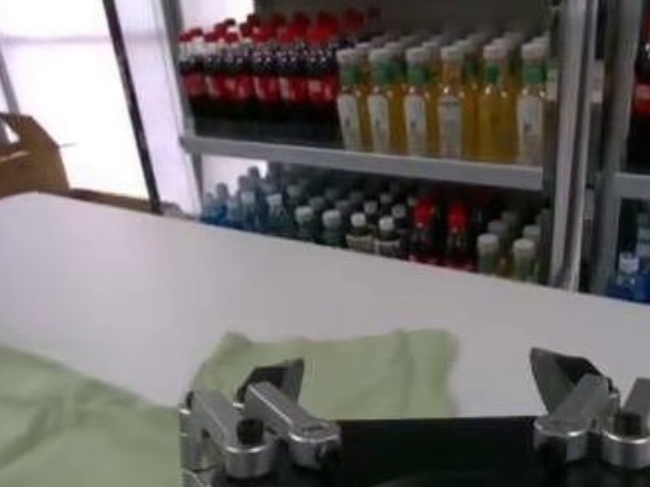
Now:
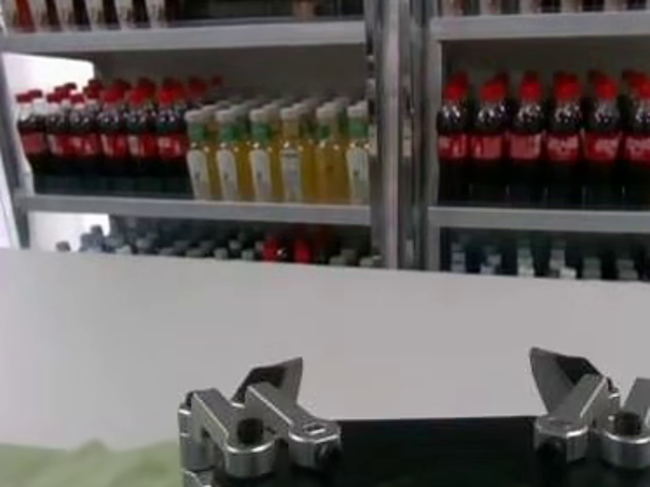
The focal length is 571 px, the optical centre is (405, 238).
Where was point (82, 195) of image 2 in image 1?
[237, 140]
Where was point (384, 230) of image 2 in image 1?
[554, 197]
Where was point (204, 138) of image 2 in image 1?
[355, 81]
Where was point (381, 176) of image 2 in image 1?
[557, 131]
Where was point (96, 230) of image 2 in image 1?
[253, 173]
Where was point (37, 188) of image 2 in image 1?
[197, 130]
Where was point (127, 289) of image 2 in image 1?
[239, 284]
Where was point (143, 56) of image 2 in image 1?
out of view
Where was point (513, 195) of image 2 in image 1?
out of view
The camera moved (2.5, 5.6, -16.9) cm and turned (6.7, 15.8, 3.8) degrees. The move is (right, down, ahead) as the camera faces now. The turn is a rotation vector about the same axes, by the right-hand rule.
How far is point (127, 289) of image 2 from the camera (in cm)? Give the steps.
Same point in image 1: (239, 284)
Lens distortion: small
Without the rotation = (239, 284) rotated by (-6.7, -15.8, -3.8) degrees = (49, 382)
Shift in y = 382 - 289 = 93 px
Pixels from centre = 382 - 238 = 144 px
Depth = (focal length × move down - pixels from centre × move ahead) / shift = (571 × 5.6 - 144 × (-16.9)) / 93 = (3197.6 - (-2433.6)) / 93 = 5631.2 / 93 = 60.6 cm
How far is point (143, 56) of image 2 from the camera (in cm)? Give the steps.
Same point in image 1: out of view, so can't triangulate
Depth ≈ 151.6 cm
